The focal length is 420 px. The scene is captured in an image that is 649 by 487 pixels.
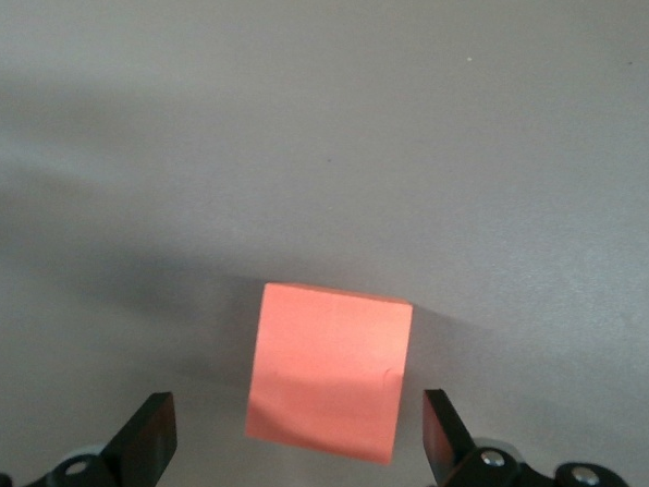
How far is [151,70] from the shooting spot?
250mm

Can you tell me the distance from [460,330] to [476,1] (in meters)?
0.176

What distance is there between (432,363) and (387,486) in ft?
0.220

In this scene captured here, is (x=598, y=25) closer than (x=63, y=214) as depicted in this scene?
Yes

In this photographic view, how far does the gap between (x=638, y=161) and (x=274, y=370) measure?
0.203 m

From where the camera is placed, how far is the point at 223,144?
0.786 ft

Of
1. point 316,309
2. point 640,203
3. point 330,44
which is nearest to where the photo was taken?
point 316,309

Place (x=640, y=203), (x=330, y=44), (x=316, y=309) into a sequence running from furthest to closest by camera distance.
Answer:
(x=330, y=44), (x=640, y=203), (x=316, y=309)

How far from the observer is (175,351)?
234mm

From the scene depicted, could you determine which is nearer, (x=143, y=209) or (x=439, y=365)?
(x=439, y=365)

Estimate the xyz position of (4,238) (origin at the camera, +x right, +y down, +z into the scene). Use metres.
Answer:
(-0.195, -0.003, 0.256)

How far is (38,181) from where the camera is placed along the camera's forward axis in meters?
0.256

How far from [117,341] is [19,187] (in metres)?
0.115

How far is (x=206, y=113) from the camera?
243mm

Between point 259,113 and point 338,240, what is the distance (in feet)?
0.278

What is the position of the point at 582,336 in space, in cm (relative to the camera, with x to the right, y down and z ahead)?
(12.7, 4.6, 20.5)

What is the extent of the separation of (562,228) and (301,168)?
139 mm

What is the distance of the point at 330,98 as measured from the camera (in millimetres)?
233

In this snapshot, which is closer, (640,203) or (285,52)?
(640,203)

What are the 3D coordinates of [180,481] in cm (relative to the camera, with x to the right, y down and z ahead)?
(-7.9, 12.9, 22.8)

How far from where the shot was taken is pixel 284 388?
0.164m

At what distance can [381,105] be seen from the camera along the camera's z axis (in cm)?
22.8

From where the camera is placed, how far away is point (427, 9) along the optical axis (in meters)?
0.229
